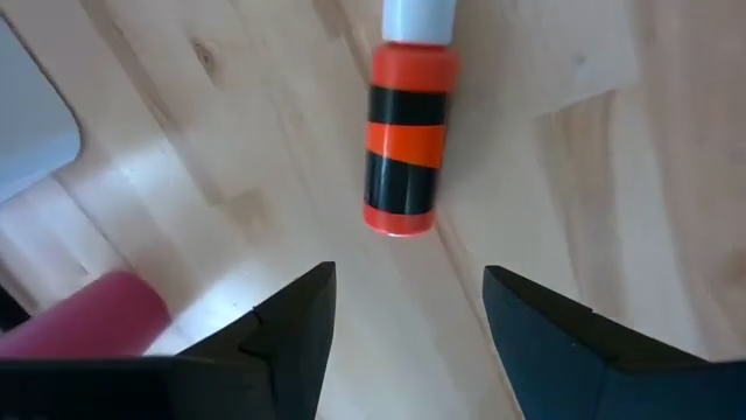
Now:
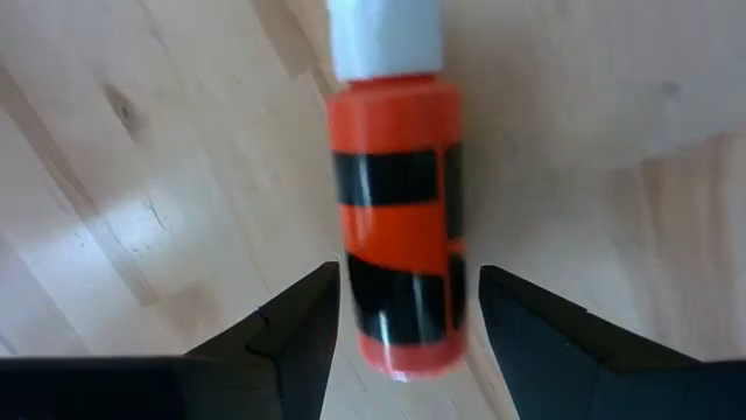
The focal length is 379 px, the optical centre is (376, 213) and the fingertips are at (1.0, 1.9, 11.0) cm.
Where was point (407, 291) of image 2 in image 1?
[403, 181]
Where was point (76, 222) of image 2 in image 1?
[162, 138]
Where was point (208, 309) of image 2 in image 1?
[262, 210]
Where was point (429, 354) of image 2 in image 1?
[409, 222]
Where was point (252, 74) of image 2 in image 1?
[302, 35]
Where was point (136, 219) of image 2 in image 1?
[210, 139]
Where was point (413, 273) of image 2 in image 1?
[408, 171]
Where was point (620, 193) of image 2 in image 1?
[545, 129]
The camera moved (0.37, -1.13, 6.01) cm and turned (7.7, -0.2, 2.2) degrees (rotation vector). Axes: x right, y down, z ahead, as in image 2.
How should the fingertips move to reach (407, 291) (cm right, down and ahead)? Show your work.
Match in image 1: (403, 181)
Lens distortion: small
Without the rotation = (403, 181) rotated by (-7.7, 0.2, -2.2) degrees = (404, 231)
Shift in y = 231 - 291 = -60 px
Pixels from centre = 231 - 213 = 18 px
Depth = (focal length × move down - pixels from centre × move ahead) / shift = (379 × (-1.13) - 18 × 6.01) / (-60) = (-428.27 - 108.18) / (-60) = -536.45 / (-60) = 8.9 cm
Right of the camera = (x - centre x) × depth / focal length = (407 - 376) × 8.9 / 379 = 0.7 cm
Down from the camera = (y - centre y) × depth / focal length = (291 - 213) × 8.9 / 379 = 1.8 cm
From the fingertips = (right, down, depth) - fingertips = (0.7, 1.8, 8.9) - (1.0, 1.9, 11.0) = (-0.3, -0.1, -2.1) cm
If I closed now, would that point be between the fingertips? yes
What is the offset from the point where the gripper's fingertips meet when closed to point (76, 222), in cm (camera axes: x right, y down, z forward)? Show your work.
Match in image 1: (162, 138)
Lens distortion: small
Without the rotation = (162, 138) rotated by (-7.7, 0.2, -2.2) degrees = (165, 198)
Shift in x = 165 - 76 = 89 px
Pixels from centre = 165 - 376 = -211 px
Depth = (focal length × move right - pixels from centre × move ahead) / shift = (379 × 0.37 - (-211) × 6.01) / 89 = (140.23 - (-1268.11)) / 89 = 1408.34 / 89 = 15.8 cm
Right of the camera ≈ -12.7 cm
Down from the camera ≈ 0.4 cm
From the fingertips = (right, down, depth) - fingertips = (-12.7, 0.4, 15.8) - (1.0, 1.9, 11.0) = (-13.7, -1.5, 4.8) cm
If I closed now, would that point be between the fingertips? no
